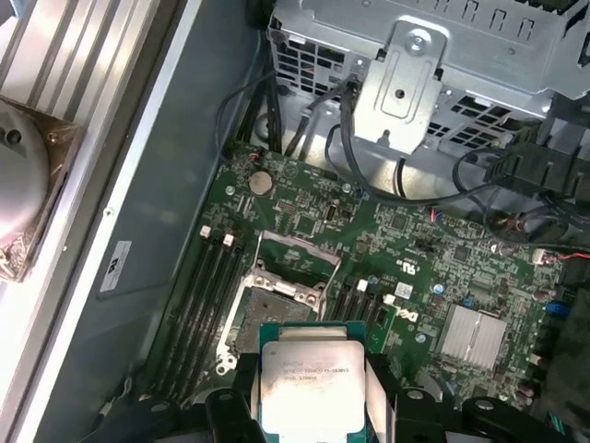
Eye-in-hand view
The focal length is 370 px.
Which is further into the scene, the cpu at (312, 378) or the cover at (293, 247)? Answer: The more distant is the cover.
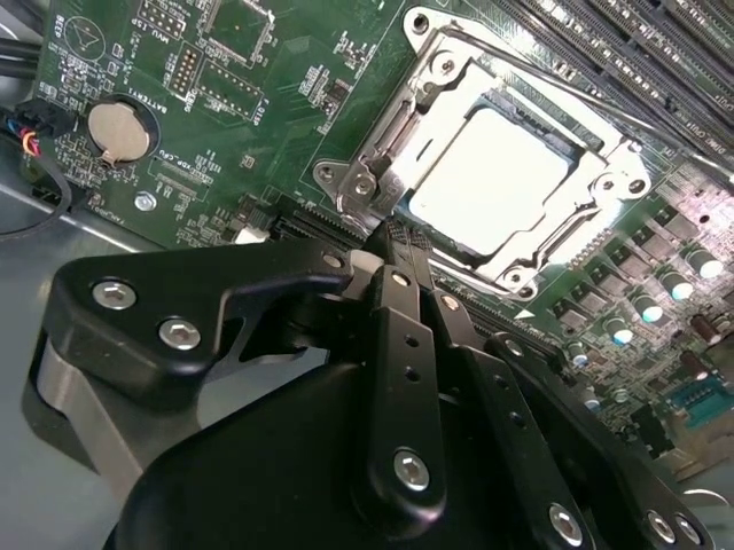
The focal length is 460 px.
Which is further into the scene, the cover at (384, 131) or the surface at (171, 413)? Answer: The more distant is the cover at (384, 131).
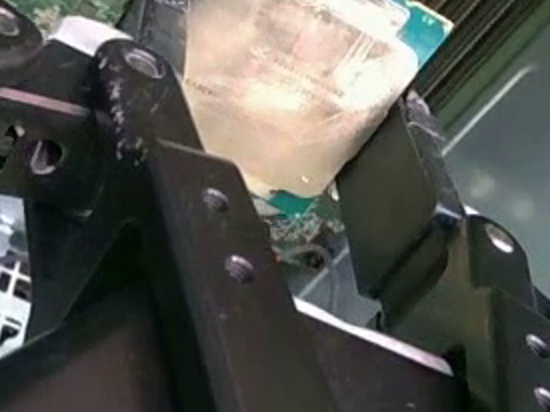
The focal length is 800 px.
Which is further into the scene, the surface at (75, 39) or the cpu at (301, 77)? Answer: The more distant is the cpu at (301, 77).
